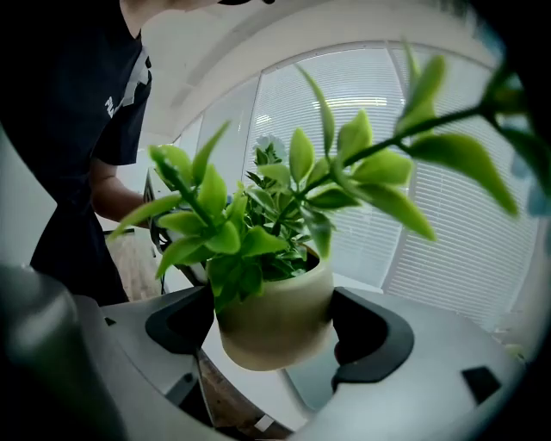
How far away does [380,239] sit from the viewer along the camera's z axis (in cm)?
51.4

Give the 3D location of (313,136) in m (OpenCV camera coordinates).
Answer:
(0.222, -0.469, 0.635)

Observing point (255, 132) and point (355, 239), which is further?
point (255, 132)

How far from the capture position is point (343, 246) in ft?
2.03

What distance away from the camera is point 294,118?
0.68 m

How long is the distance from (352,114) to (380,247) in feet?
2.27

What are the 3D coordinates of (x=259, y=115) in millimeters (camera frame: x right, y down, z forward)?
(-110, -794, 826)

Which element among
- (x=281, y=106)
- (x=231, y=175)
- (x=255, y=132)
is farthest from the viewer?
(x=231, y=175)

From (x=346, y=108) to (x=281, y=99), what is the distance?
0.46 metres

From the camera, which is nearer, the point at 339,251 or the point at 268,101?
the point at 339,251

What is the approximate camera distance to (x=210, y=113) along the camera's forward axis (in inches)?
48.26

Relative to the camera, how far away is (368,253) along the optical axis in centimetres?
55.3

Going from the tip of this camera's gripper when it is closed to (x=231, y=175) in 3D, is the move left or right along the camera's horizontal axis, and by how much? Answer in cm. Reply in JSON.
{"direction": "left", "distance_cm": 36.0}

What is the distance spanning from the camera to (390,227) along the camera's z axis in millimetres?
485

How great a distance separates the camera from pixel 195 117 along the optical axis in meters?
1.52

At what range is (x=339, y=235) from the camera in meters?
0.63

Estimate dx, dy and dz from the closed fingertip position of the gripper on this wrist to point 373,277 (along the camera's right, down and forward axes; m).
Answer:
(0.519, 0.243, 0.435)

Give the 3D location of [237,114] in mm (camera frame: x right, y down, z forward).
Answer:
(-332, -953, 959)

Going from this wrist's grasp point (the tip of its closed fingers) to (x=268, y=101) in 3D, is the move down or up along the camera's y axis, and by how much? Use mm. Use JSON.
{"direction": "up", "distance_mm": 945}

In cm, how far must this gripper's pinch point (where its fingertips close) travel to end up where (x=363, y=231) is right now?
63.4

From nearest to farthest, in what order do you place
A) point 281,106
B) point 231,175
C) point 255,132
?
point 281,106 → point 255,132 → point 231,175

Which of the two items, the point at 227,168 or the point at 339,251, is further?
the point at 227,168

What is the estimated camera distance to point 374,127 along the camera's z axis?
0.46 meters

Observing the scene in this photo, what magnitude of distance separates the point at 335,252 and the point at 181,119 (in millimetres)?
3163

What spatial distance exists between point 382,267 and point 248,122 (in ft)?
4.32

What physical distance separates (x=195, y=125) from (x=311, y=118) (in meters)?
1.83

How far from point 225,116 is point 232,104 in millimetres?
136
